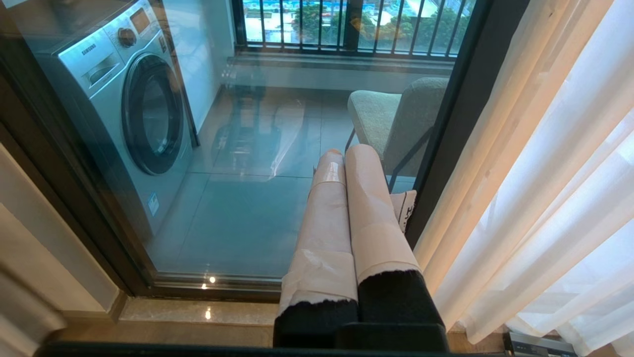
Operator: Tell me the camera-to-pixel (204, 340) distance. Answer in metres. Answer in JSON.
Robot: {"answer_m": 1.067}
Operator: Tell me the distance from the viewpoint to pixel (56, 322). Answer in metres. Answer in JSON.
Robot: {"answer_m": 1.055}
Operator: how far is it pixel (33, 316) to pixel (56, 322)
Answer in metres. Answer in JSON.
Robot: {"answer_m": 0.083}
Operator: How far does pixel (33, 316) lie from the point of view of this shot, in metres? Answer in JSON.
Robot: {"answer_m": 0.989}
